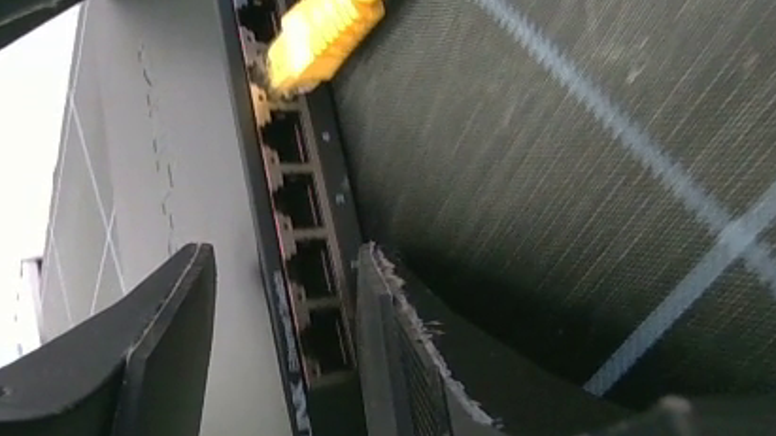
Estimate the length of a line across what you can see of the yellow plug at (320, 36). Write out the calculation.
Real span ≈ 1.5 cm
Endpoints: (292, 8), (344, 60)
Apparent span = √((344 − 292)² + (60 − 8)²) = 74 px
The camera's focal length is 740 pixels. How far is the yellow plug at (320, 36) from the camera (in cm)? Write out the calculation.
Distance from the camera = focal length × real span ÷ apparent span = 740 × 1.5 ÷ 74 = 15.0 cm
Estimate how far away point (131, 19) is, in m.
0.22
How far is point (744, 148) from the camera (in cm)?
8.6
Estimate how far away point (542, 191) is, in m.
0.11
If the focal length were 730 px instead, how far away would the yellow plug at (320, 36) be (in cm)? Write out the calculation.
Distance from the camera = focal length × real span ÷ apparent span = 730 × 1.5 ÷ 74 = 14.8 cm
